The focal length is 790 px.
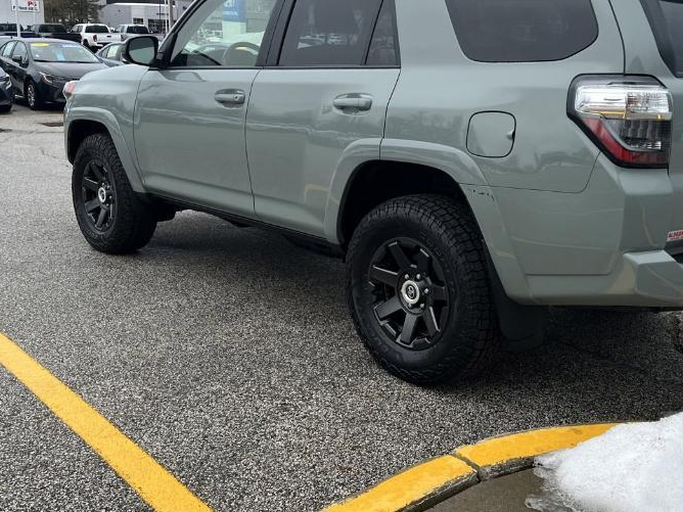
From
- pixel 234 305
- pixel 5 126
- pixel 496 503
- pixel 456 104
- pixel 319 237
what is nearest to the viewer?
pixel 496 503

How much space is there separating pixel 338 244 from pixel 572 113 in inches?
57.2

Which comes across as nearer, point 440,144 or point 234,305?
point 440,144

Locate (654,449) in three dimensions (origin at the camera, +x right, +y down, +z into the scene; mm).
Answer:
(1051, 649, 2617)

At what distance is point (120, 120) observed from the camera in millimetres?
5240

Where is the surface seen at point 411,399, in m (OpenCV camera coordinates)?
(0.30, 0.61, 3.42)

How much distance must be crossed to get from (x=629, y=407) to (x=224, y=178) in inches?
96.1

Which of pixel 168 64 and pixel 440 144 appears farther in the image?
pixel 168 64

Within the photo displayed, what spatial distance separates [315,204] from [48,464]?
5.32 ft

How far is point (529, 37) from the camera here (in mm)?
2974

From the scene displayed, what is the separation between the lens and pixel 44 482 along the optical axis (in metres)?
2.83

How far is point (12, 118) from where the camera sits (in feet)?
51.1

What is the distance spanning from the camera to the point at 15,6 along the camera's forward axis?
50912mm

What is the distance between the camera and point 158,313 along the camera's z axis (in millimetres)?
4534

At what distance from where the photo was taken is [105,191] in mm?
5592

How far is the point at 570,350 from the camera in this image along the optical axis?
3957mm

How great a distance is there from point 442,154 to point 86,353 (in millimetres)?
2029

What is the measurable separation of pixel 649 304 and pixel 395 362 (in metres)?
1.17

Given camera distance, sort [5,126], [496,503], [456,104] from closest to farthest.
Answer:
[496,503] < [456,104] < [5,126]

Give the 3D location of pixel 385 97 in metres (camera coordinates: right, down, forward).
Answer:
(0.19, -0.69, 3.41)

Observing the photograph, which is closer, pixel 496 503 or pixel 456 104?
pixel 496 503

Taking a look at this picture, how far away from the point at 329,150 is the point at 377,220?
45 cm

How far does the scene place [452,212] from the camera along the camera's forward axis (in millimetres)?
3237
